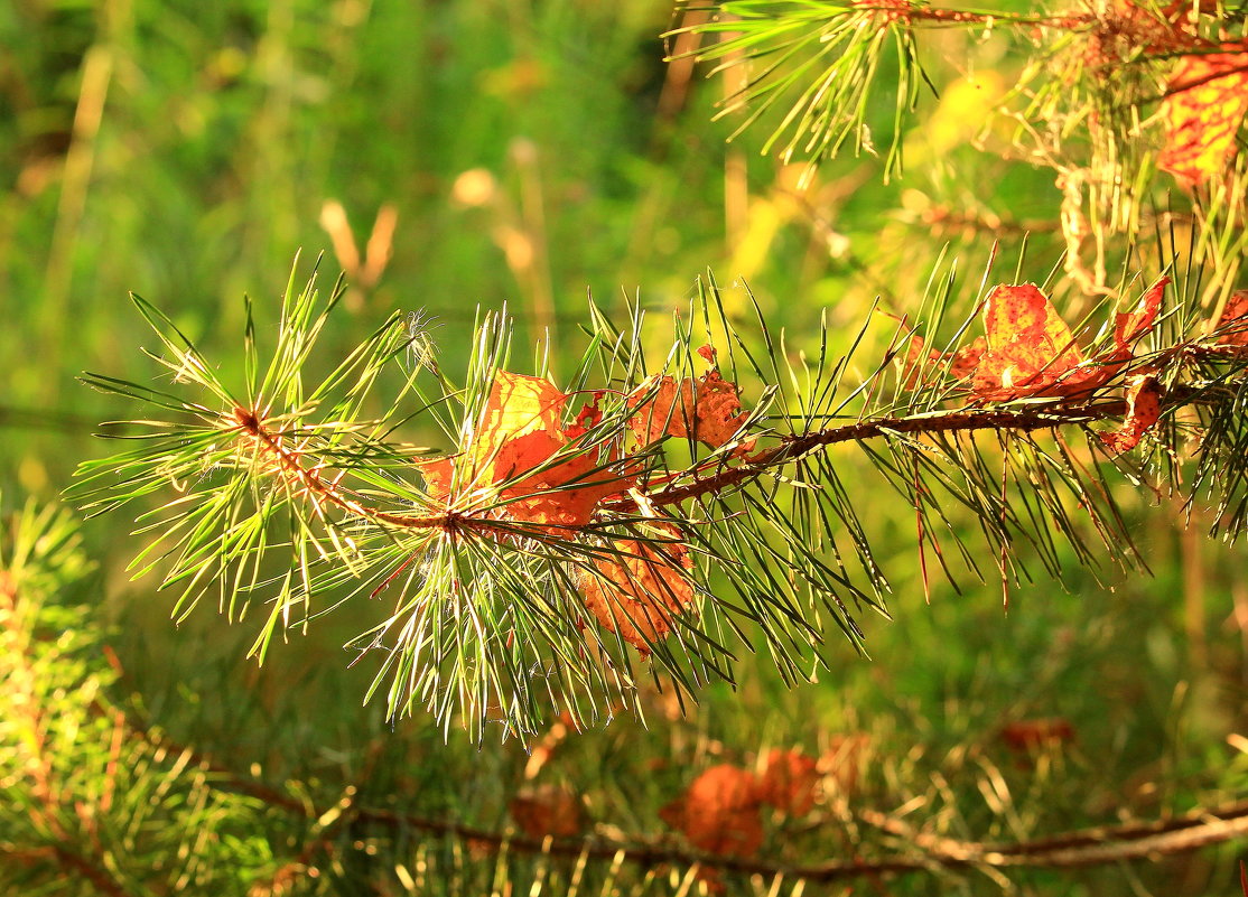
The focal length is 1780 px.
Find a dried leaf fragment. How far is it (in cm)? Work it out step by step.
Position in the image: (524, 450)
Opposite edges: (417, 463), (626, 485)
Span in pixels = √((626 - 417)² + (485 - 463)²) = 210 px
Actual span ≈ 4.9 cm
Distance = focal length × actual span / span in pixels = 1780 × 4.9 / 210 = 41.5 cm
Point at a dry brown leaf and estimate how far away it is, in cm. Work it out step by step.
Position in the image: (641, 588)
Opposite edges: (603, 626), (681, 544)
Span in pixels = √((681 - 603)² + (626 - 544)²) = 113 px
Actual span ≈ 2.8 cm
Distance = focal length × actual span / span in pixels = 1780 × 2.8 / 113 = 44.1 cm
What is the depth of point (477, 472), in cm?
40.7
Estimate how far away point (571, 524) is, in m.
0.409
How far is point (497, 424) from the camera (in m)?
0.419
